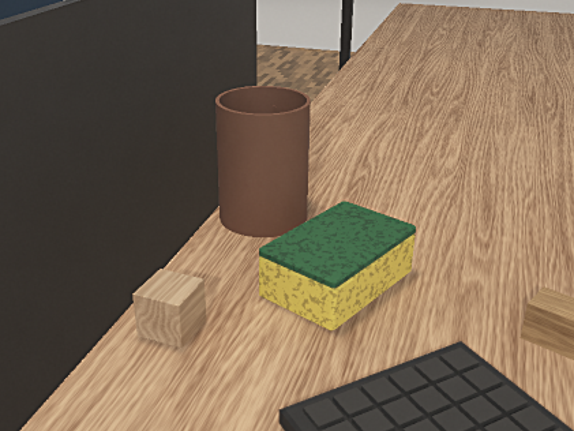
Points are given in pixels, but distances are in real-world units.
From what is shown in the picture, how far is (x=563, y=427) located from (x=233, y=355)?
7.67 inches

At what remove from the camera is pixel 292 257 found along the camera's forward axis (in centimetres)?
46.9

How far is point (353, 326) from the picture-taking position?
0.47 metres

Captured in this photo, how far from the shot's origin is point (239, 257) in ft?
1.79

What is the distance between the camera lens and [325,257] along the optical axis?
47.0 centimetres

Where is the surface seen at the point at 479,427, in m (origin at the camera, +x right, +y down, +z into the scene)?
(0.101, 0.112, 0.366)

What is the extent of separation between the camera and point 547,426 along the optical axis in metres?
0.36

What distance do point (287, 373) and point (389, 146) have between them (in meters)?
0.40

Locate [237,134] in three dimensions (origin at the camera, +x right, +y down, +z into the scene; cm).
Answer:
(-3.8, -6.3, 54.0)

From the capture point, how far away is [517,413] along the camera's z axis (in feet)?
1.22

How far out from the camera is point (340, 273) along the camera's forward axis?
1.481ft

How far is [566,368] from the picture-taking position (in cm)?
43.1

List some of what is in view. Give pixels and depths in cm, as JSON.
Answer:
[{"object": "mug", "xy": [262, 160], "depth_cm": 54.4}, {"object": "cube", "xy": [169, 307], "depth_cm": 43.1}, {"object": "sponge", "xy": [336, 263], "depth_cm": 46.2}]

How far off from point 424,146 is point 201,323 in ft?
1.30
